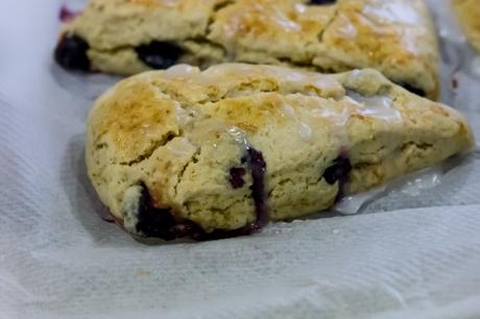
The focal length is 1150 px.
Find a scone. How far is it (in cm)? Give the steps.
Pixel: (255, 145)
Endpoints: (89, 161), (468, 126)
Apparent size = sqrt((468 - 89)^2 + (161 - 126)^2) = 381 px
True size: about 11.0 cm
Distance = focal length * true size / apparent size = 1150 * 11.0 / 381 = 33.2 cm
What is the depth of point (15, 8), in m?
0.427
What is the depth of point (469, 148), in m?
0.358
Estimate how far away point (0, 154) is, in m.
0.344
